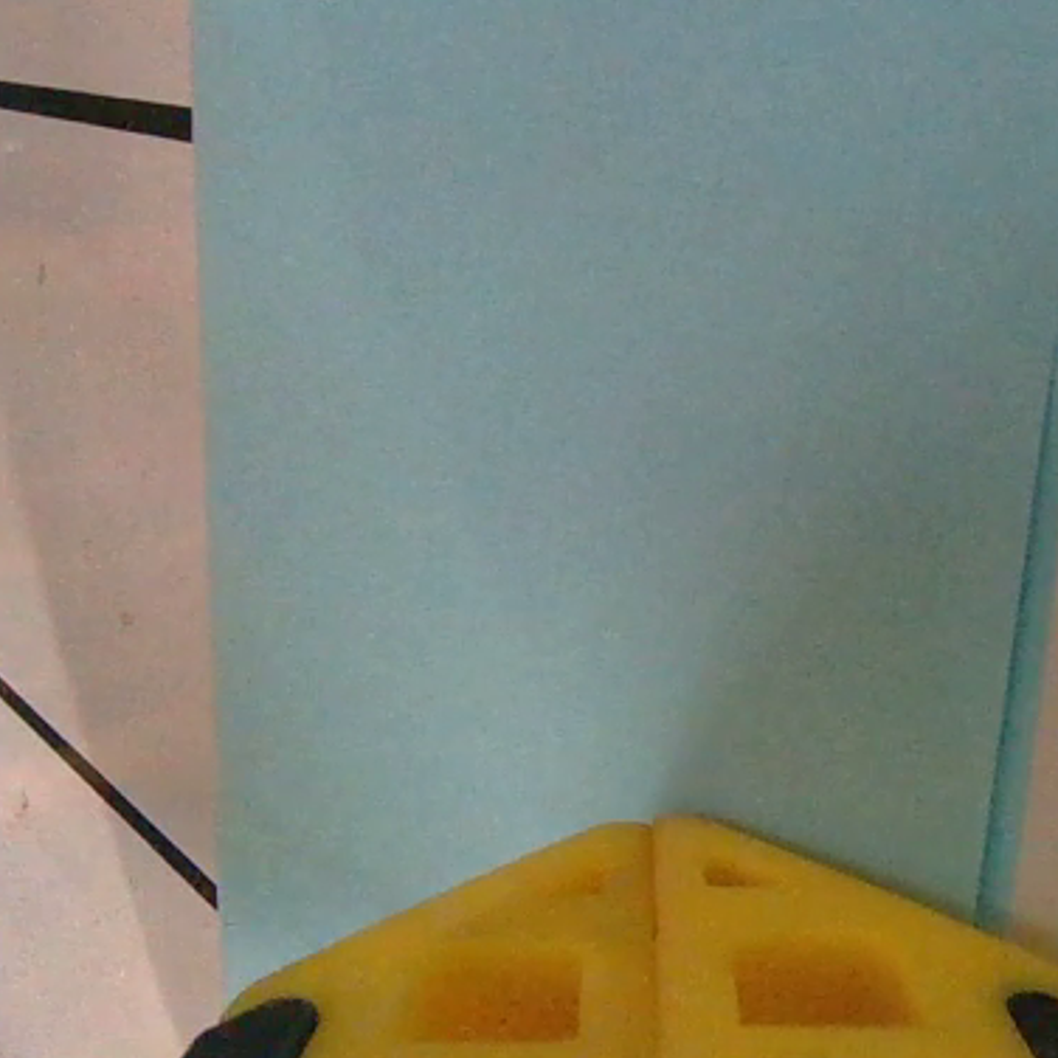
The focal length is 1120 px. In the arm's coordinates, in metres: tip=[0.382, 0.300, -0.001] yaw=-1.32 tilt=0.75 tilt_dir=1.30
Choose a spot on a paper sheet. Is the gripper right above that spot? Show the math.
Paper sheet: at (634, 347)
Going straight down, the gripper lands at: (656, 880)
Offset right in the picture ~ 0.005 m
Offset up in the picture ~ 0.044 m
Picture right, in the arm's axes = (cos(yaw), sin(yaw)) = (cos(-1.32), sin(-1.32)) = (0.248, -0.969)
Picture up, in the arm's axes = (-sin(yaw), cos(yaw)) = (0.969, 0.248)
Move = offset right * picture right + offset up * picture up = 0.005 * (0.248, -0.969) + 0.044 * (0.969, 0.248) = (0.044, 0.006) m
New position = tip + move = (0.382, 0.300) + (0.044, 0.006) = (0.426, 0.306) m
Distance to move = sqrt(0.044**2 + 0.006**2) = 0.044 m
Lined up (within 0.02 m)? 0.044 >= 0.02, so no
